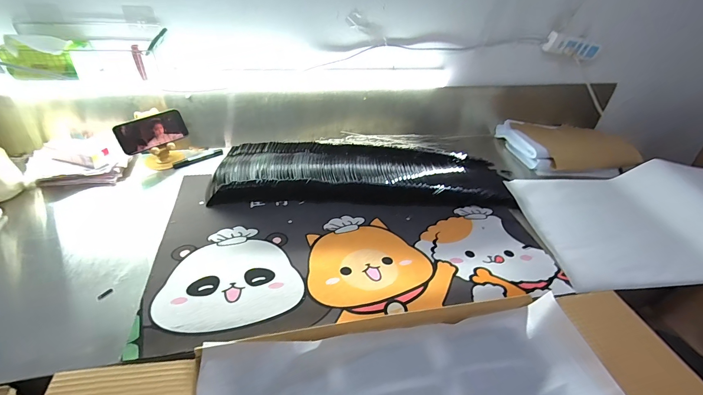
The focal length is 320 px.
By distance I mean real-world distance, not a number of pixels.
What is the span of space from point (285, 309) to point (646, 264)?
0.807 m

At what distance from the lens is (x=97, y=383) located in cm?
42.6

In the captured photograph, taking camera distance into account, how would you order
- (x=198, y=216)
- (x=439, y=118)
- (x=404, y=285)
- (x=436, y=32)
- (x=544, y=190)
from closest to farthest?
(x=404, y=285) → (x=198, y=216) → (x=544, y=190) → (x=436, y=32) → (x=439, y=118)

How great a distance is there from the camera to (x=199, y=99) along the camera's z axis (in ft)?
2.861

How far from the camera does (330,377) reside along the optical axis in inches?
19.42

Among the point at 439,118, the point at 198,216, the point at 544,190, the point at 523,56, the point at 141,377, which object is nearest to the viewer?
the point at 141,377

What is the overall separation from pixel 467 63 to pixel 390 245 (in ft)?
2.194

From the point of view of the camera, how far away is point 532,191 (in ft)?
2.787

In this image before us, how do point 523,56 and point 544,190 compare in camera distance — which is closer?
point 544,190

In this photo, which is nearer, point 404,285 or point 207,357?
point 207,357

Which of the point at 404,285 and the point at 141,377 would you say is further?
the point at 404,285

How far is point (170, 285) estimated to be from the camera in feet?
1.878

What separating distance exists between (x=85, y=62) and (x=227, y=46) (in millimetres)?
348

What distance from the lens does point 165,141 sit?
0.839m

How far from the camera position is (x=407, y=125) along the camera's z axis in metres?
1.139

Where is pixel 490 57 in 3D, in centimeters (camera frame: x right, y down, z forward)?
(43.3, -43.8, 100.8)

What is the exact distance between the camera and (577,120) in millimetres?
1194

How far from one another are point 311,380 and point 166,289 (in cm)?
30.1

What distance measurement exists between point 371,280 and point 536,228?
423 millimetres

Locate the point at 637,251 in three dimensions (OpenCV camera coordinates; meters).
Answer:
(0.667, 0.126, 0.761)

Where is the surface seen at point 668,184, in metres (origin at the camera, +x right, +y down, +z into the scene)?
(0.808, -0.032, 0.831)

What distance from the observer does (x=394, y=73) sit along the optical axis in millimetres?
930

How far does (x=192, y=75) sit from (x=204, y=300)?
2.227ft
